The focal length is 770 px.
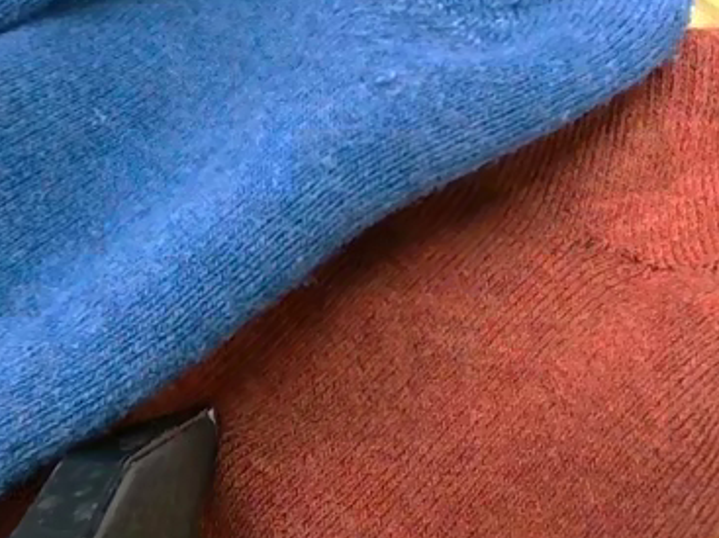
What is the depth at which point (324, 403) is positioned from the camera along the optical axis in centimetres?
10.3

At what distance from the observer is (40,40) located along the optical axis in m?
0.117

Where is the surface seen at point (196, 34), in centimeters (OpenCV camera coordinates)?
(-2.6, -3.7, 13.0)

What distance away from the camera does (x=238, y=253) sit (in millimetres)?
88

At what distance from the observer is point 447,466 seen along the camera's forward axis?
3.84 inches

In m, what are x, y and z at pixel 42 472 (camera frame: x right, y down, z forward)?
(-0.037, 0.024, 0.091)

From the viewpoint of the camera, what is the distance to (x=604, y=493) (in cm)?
9.2

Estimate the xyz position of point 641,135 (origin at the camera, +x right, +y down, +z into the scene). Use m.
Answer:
(0.043, -0.020, 0.117)

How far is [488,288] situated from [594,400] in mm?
22

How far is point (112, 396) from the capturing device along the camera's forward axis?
0.086 metres

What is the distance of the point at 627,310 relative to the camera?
103 millimetres

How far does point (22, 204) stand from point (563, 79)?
0.077 meters

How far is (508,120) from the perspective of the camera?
0.333ft

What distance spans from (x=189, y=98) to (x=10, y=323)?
0.043 metres

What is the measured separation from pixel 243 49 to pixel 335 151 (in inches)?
1.74

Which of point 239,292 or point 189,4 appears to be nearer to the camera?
point 239,292

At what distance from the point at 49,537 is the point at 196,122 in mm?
66

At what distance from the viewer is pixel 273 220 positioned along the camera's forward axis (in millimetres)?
94

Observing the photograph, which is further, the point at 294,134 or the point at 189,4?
the point at 189,4

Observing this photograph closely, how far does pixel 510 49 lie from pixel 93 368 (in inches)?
2.71
